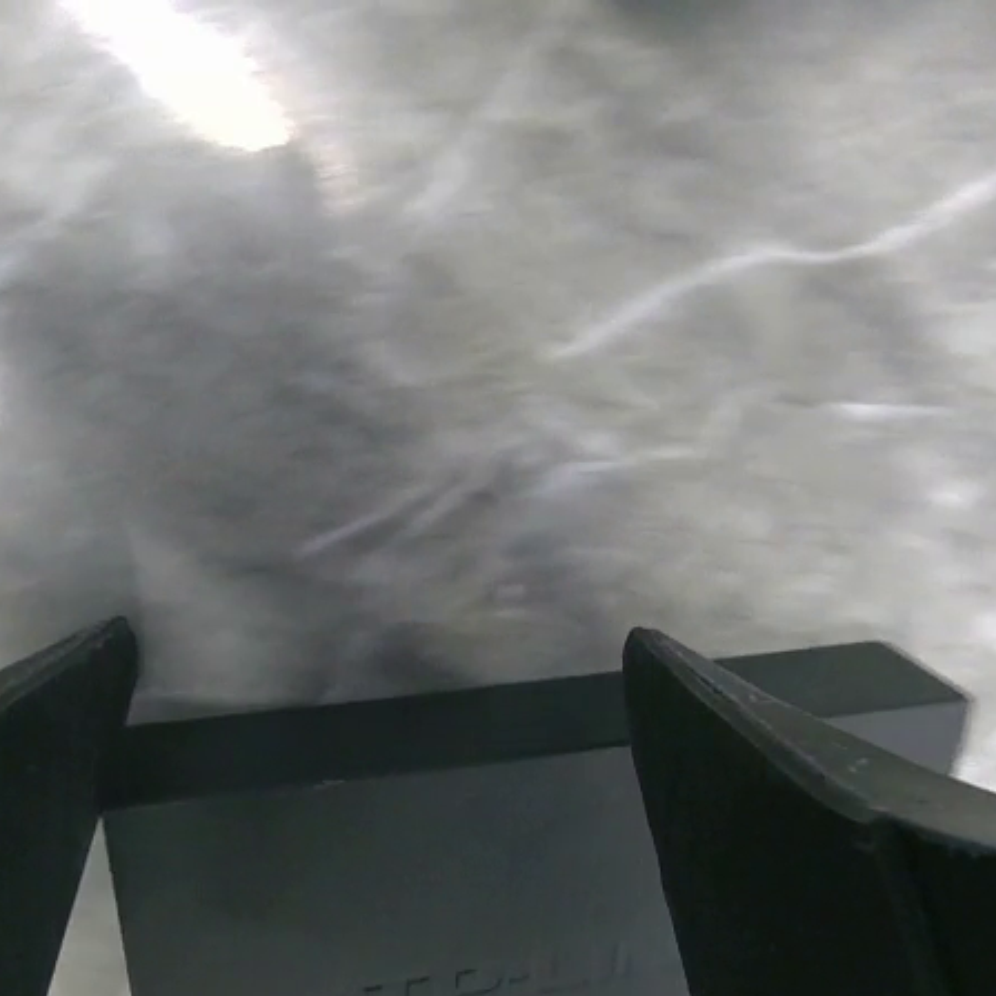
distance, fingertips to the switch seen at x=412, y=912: 5.0 centimeters
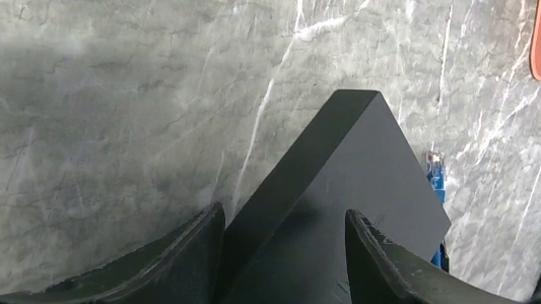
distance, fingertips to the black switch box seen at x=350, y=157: 3.6 centimeters
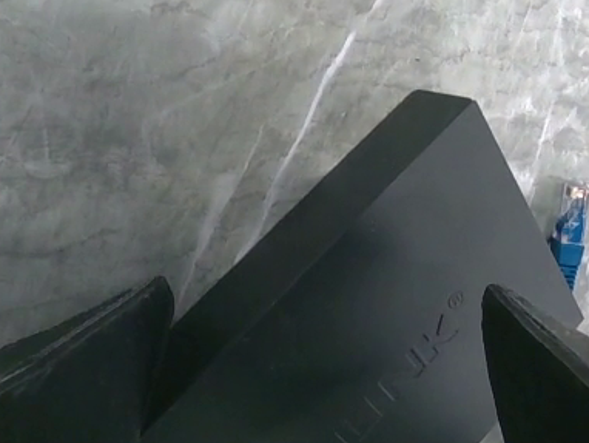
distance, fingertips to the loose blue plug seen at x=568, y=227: 11.2 centimeters
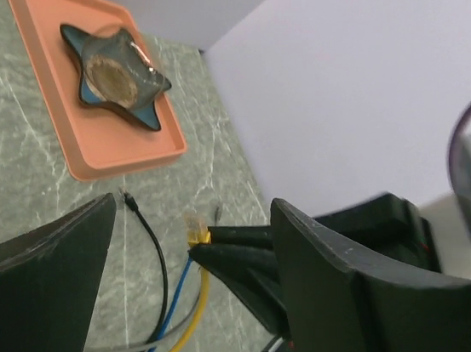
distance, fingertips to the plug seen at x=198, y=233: 6.2 centimeters
